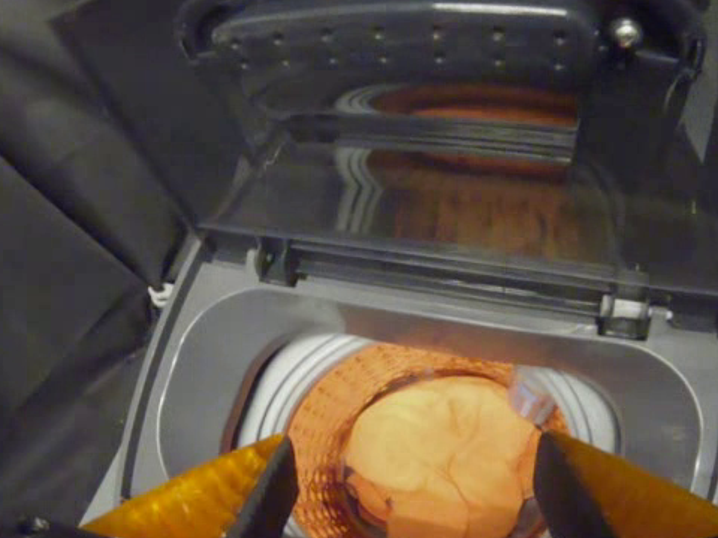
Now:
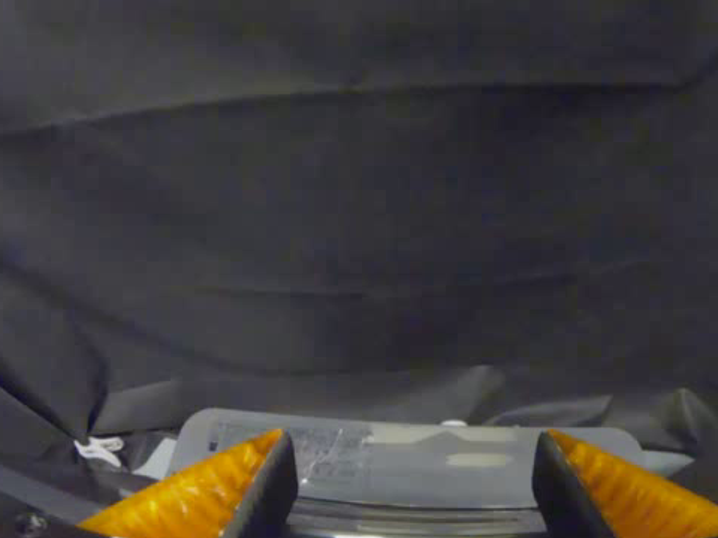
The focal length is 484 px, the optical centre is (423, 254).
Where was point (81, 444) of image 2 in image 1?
[154, 291]
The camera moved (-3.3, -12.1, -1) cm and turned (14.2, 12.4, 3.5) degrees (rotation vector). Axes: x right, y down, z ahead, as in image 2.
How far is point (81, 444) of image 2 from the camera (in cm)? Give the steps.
In image 1: (154, 291)
Lens distortion: too large to triangulate
Depth ≈ 81.9 cm
